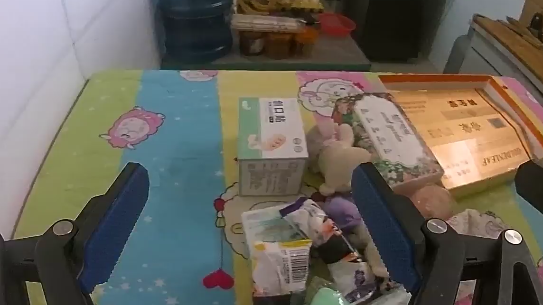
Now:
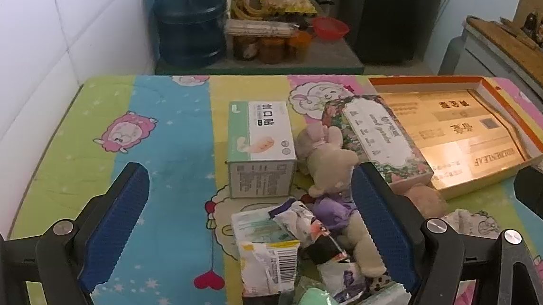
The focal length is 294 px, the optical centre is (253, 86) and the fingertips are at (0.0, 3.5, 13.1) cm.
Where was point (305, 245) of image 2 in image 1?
[317, 244]
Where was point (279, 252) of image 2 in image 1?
[291, 251]
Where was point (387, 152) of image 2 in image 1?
[398, 151]
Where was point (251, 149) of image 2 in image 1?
[262, 146]
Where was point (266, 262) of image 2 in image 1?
[278, 261]
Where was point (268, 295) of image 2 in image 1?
[279, 295]
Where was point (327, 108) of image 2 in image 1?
[337, 105]
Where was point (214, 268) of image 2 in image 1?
[223, 267]
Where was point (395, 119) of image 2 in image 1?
[405, 117]
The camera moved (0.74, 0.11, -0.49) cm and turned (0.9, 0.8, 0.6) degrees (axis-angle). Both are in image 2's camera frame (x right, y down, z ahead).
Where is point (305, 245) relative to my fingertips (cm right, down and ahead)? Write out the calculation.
In image 1: (317, 244)
Lens distortion: too large to triangulate
Depth by eye ≈ 22.4 cm
Right of the camera ≈ 4.6 cm
Down from the camera ≈ 13.7 cm
From the fingertips = (right, down, depth) - fingertips = (4.6, 13.7, 22.4) - (0.0, 3.5, 13.1) = (4.6, 10.2, 9.3) cm
If I closed now, would that point be between the fingertips? no
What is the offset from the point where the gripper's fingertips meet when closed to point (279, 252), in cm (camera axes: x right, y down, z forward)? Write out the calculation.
In image 1: (291, 251)
Lens distortion: too large to triangulate
Depth by eye ≈ 21.0 cm
Right of the camera ≈ 2.1 cm
Down from the camera ≈ 13.4 cm
From the fingertips = (right, down, depth) - fingertips = (2.1, 13.4, 21.0) - (0.0, 3.5, 13.1) = (2.1, 9.9, 7.9) cm
If I closed now, would that point be between the fingertips? no
